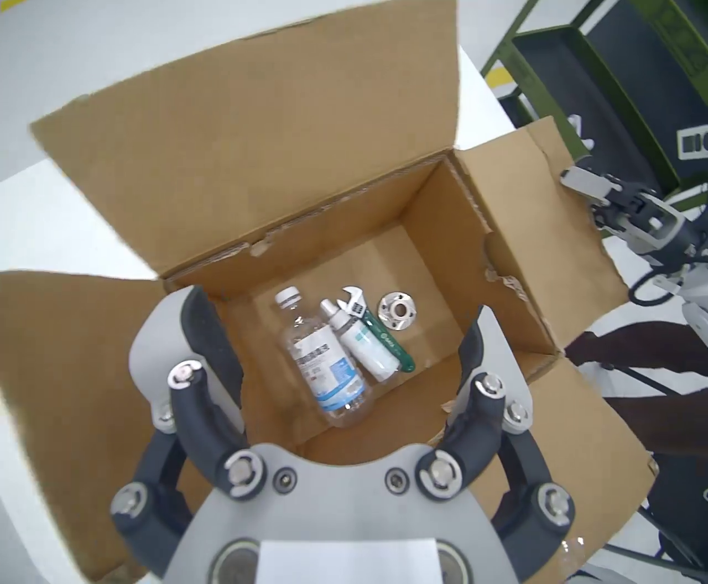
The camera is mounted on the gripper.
the small metal flange near (x=397, y=311) est. width (m) = 0.057
the small white bottle near (x=359, y=339) z distance from camera (m) = 0.344
closer to camera (the adjustable wrench near (x=388, y=344) vs the open cardboard box near (x=460, y=231)) = open cardboard box
real distance the small white bottle near (x=359, y=339) to the open cardboard box near (x=460, y=231) (m) = 0.179
the small metal flange near (x=397, y=311) z-depth (m) = 0.389
